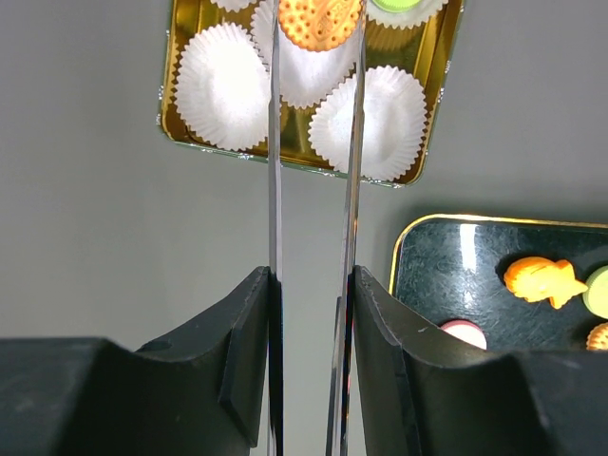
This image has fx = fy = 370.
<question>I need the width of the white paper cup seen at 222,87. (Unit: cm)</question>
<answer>6.2 cm.</answer>
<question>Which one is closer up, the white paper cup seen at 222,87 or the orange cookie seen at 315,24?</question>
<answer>The orange cookie.</answer>
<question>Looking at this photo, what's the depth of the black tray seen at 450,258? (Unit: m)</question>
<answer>0.295 m.</answer>
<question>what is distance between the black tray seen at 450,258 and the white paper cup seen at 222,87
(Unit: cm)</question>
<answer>21.2 cm.</answer>
